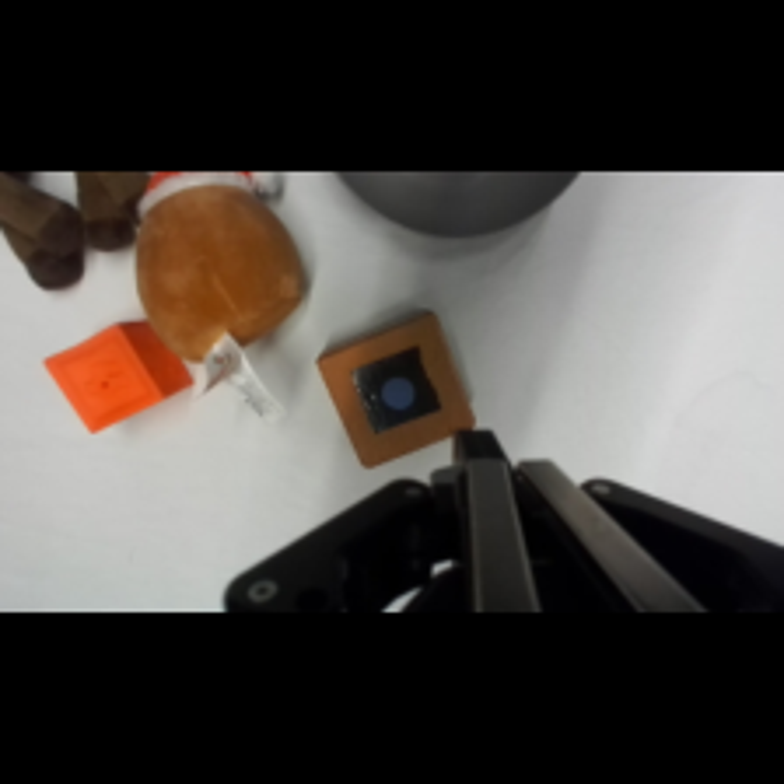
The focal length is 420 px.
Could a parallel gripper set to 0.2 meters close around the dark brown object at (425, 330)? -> Yes
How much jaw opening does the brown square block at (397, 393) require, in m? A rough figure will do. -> 0.09
